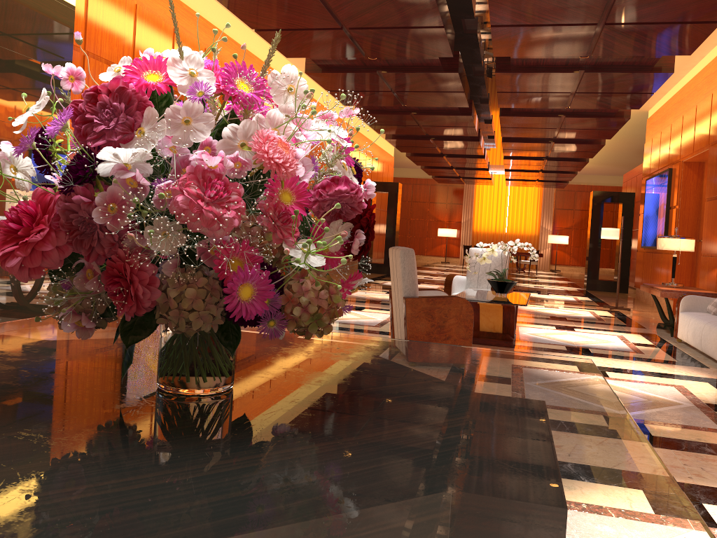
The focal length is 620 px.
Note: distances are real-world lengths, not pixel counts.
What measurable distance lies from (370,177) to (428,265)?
6.36m

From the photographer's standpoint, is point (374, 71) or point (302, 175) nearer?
point (302, 175)

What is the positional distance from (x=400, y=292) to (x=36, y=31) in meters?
3.89

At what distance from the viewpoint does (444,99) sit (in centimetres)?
995

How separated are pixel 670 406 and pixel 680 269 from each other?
721 centimetres

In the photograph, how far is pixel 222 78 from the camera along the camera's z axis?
3.09 feet

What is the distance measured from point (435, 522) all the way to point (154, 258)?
63cm

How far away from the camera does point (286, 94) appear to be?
1016 mm

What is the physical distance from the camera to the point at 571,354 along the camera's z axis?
241 inches

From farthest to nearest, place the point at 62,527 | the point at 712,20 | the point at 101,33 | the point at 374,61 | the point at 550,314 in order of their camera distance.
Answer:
the point at 550,314
the point at 374,61
the point at 101,33
the point at 712,20
the point at 62,527

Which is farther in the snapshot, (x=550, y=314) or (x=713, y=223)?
(x=550, y=314)

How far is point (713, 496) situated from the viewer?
2730 millimetres

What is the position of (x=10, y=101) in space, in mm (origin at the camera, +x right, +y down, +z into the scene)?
(-2911, -1191, 5196)

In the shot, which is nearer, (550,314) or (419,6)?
(419,6)

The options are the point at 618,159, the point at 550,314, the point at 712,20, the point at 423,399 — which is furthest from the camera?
the point at 618,159

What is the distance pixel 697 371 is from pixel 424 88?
546 cm

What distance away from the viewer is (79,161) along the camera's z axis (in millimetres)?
924

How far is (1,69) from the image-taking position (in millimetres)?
5076

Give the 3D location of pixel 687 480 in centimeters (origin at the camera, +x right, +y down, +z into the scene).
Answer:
(153, 110, 289)

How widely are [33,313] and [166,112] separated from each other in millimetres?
5413

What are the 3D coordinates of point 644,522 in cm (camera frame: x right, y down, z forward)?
(33, 32, 71)

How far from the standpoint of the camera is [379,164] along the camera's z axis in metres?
19.6

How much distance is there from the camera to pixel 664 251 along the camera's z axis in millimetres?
11278
